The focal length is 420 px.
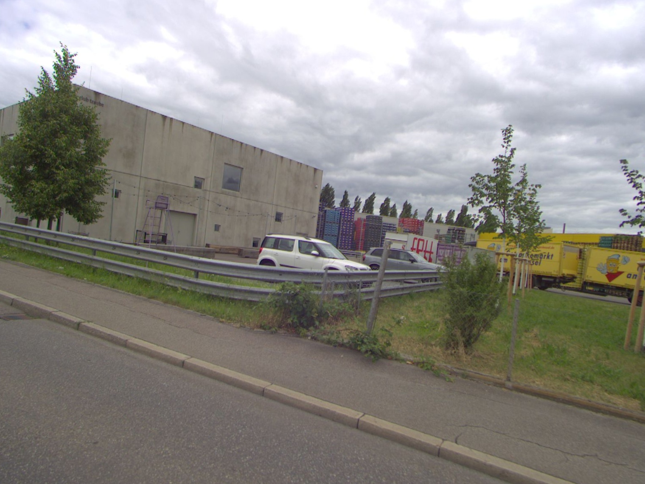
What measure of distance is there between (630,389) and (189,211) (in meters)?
24.0

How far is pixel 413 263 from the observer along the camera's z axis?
21.9 m

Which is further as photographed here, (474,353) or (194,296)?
(194,296)

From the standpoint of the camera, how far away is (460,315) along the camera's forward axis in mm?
7080

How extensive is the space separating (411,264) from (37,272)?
16.6 m

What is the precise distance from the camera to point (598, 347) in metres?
8.68

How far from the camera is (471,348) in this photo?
7.17 m

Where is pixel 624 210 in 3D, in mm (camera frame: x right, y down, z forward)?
(6328, -635, 9070)

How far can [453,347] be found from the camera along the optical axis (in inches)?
280

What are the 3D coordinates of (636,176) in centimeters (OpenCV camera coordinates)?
(618, -124, 853)

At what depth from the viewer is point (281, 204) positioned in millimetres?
32717

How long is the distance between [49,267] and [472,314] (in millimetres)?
10170

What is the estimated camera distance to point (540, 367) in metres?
6.81

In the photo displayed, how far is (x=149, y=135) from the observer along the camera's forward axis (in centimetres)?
2354

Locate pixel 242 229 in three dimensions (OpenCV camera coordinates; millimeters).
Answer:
(-5732, -875, 29585)

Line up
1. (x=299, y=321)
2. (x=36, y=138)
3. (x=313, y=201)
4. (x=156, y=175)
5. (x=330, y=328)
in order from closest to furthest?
(x=299, y=321), (x=330, y=328), (x=36, y=138), (x=156, y=175), (x=313, y=201)

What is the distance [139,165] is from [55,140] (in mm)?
9093

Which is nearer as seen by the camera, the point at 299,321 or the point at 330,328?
the point at 299,321

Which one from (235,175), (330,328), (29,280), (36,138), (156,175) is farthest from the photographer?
(235,175)

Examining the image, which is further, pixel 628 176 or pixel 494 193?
pixel 494 193

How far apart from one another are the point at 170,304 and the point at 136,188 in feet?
57.3

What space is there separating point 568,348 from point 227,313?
6549 mm

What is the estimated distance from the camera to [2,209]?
25.8 metres
